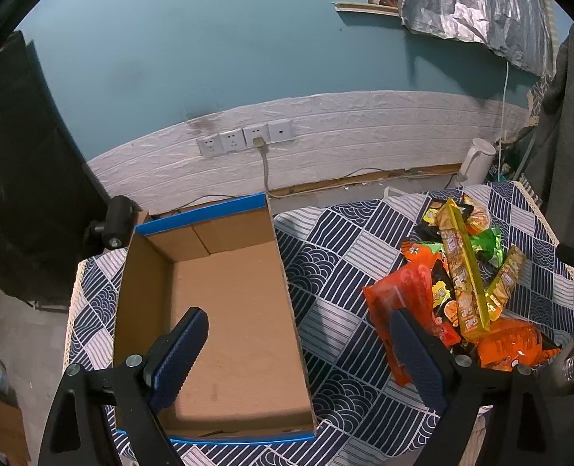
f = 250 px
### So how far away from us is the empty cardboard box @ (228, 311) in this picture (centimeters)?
The depth is 34.7 centimeters.

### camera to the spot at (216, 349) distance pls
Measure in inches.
That's 12.2 inches.

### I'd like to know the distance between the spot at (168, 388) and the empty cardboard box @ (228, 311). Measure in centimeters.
I get 29.0 centimeters.

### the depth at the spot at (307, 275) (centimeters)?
Maybe 36.6 centimeters.

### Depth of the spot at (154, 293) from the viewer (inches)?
I'd say 13.5 inches.

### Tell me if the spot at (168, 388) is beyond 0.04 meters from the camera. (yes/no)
Yes

